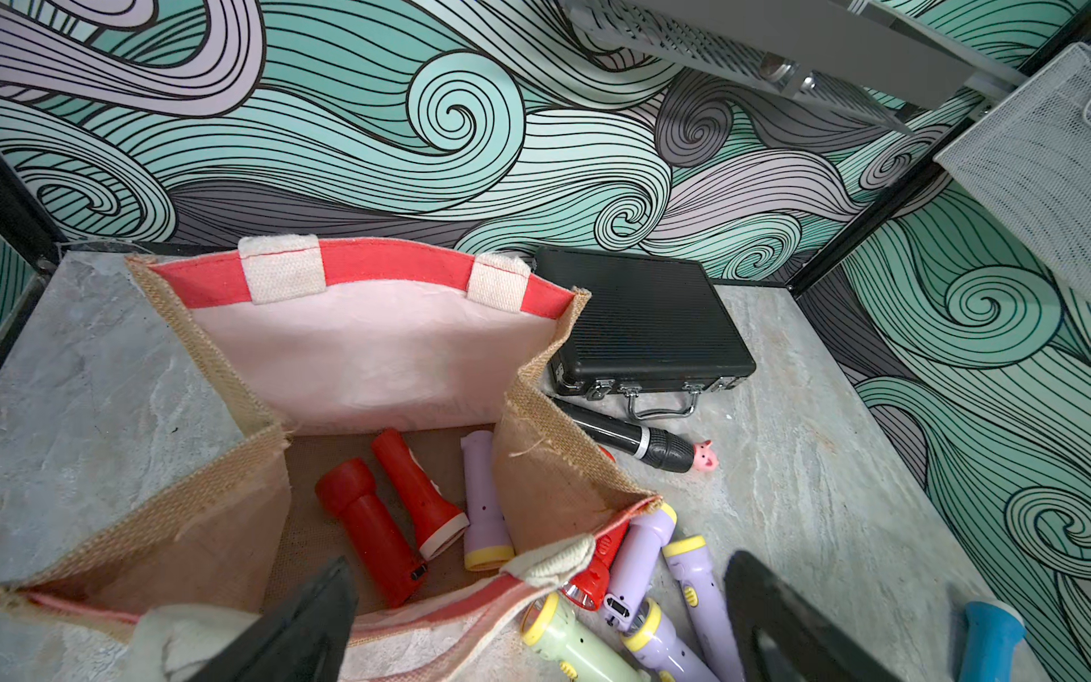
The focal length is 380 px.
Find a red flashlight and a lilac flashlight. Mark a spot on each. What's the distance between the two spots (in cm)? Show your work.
Red flashlight: pixel (441, 522), depth ~ 33.9 cm
Lilac flashlight: pixel (649, 527), depth ~ 40.5 cm
Difference across the image ~ 20.7 cm
Depth difference = 40.5 - 33.9 = 6.6 cm
Total distance = sqrt(difference across the image**2 + depth difference**2) = sqrt(20.7**2 + 6.6**2) = 21.7 cm
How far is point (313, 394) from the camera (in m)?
0.310
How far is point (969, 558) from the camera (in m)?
0.607
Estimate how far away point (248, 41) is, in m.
0.349
